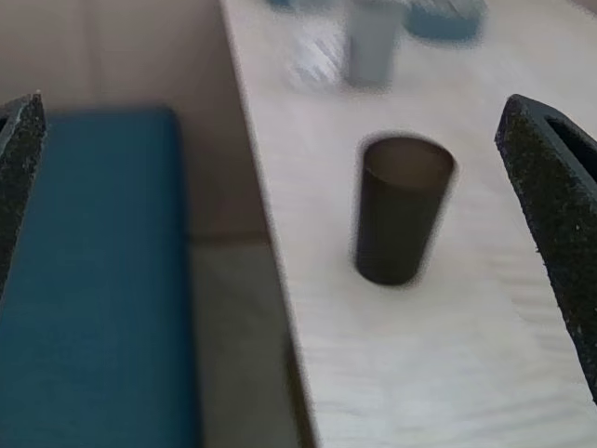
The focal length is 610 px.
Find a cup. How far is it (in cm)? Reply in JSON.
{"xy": [403, 204], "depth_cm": 45.5}
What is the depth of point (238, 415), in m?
1.162
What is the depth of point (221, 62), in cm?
134.5
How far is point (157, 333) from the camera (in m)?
0.803
